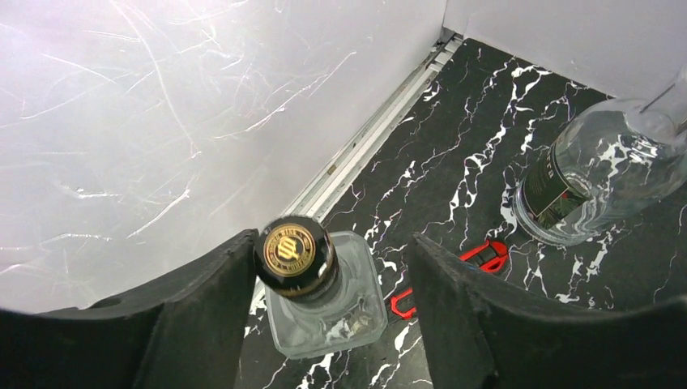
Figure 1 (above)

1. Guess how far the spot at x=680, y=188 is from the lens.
~402 mm
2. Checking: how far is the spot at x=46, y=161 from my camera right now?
~193 mm
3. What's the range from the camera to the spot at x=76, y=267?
~247 mm
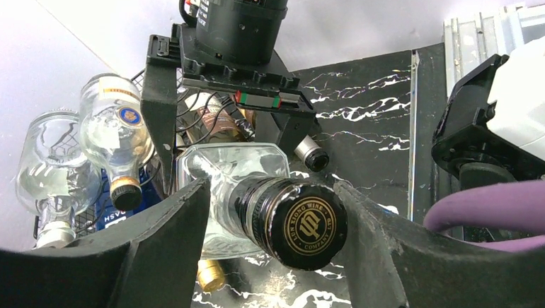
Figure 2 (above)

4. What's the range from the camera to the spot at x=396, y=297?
~73 mm
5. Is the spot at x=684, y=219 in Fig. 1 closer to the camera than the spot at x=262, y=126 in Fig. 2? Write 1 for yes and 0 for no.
0
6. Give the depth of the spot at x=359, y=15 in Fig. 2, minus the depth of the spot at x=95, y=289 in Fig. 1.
218 mm
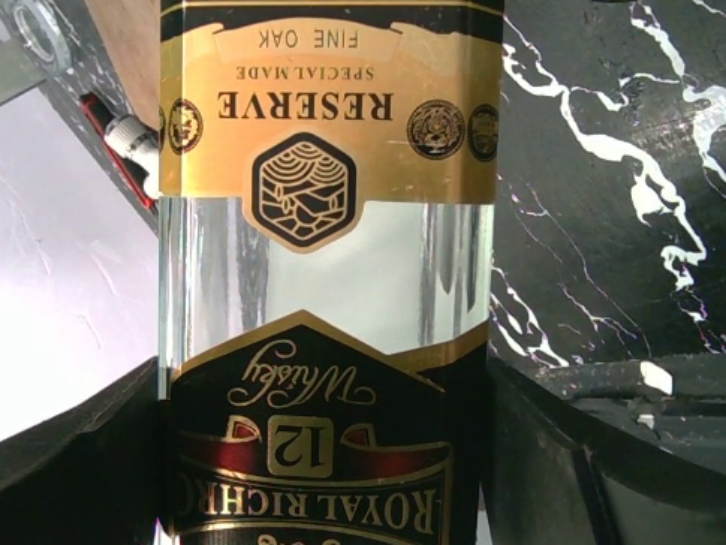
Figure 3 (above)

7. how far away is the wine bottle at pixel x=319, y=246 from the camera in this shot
~111 mm
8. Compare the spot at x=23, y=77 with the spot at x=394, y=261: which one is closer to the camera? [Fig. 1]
the spot at x=23, y=77
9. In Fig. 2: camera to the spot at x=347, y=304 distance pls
~312 mm
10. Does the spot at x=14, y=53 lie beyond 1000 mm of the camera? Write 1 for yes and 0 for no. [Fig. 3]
0
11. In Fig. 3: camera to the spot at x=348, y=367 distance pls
~113 mm
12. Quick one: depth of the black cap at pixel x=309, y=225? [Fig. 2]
~93 mm
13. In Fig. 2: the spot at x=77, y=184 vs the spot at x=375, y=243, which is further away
the spot at x=77, y=184
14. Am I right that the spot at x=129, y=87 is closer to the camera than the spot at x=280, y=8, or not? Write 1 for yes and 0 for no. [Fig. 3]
0
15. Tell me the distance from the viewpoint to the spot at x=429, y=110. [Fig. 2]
~402 mm
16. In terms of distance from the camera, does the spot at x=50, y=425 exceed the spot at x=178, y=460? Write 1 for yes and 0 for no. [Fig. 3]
0
